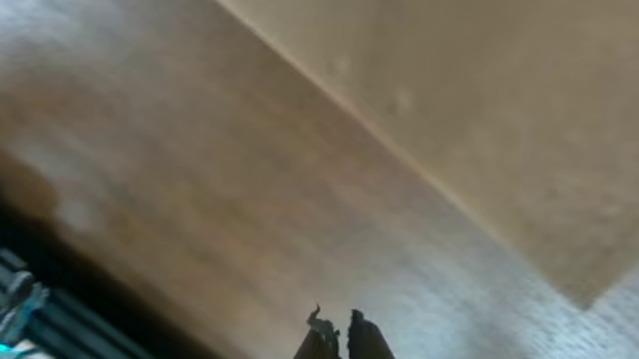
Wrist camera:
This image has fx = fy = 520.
I need to know: is the spot at (493, 264) over 0.2 metres from the camera?
yep
Report the depth value at the spot at (280, 343).
0.311 metres
What's the range from the camera to the spot at (100, 29)?
0.258 metres
What's the range from the camera to the spot at (41, 53)?
0.273 metres
What's the depth to the spot at (155, 177)?
0.286 metres
how far away is the spot at (29, 325) from the camera in this shot
0.335 metres
